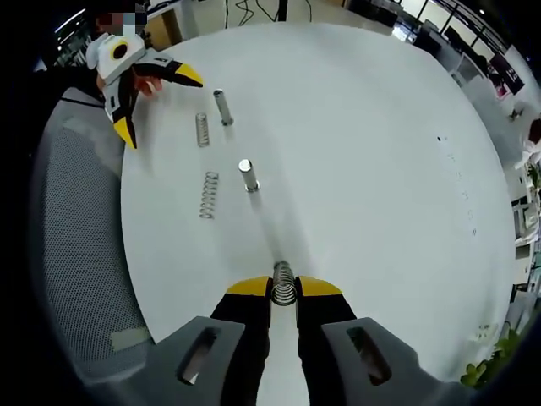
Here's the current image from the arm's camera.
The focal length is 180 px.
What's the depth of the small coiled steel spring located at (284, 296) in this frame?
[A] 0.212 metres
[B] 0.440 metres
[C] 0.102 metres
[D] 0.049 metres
C
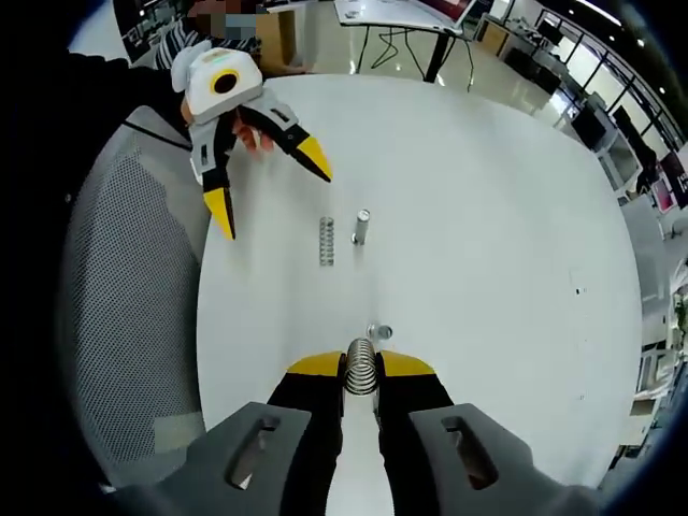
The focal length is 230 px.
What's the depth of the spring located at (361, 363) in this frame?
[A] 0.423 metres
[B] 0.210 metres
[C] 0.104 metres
C
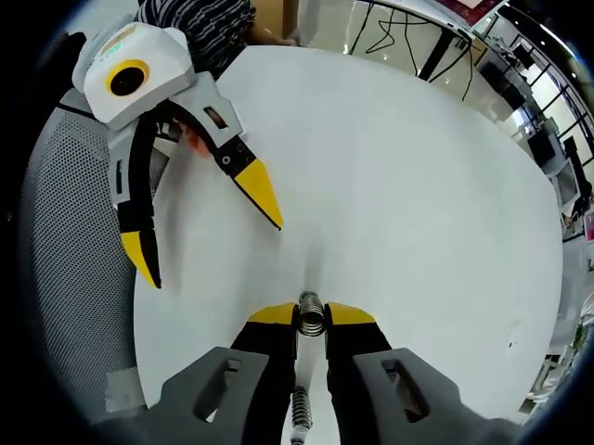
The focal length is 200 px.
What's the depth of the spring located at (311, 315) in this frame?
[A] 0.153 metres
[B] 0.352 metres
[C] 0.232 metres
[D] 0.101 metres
D
